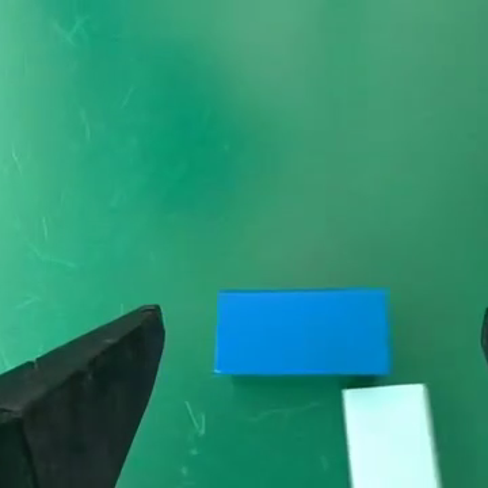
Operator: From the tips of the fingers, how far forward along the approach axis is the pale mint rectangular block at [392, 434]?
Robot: about 2.2 cm
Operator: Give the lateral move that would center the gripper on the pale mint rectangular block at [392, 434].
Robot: 2.6 cm right
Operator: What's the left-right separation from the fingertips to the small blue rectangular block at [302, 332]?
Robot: 0.5 cm left
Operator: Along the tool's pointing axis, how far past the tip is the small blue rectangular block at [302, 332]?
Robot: about 3.0 cm
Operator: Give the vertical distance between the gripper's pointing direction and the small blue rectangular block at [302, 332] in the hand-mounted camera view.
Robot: 2.0 cm down
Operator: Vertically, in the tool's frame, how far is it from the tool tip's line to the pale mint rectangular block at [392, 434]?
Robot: 5.5 cm down
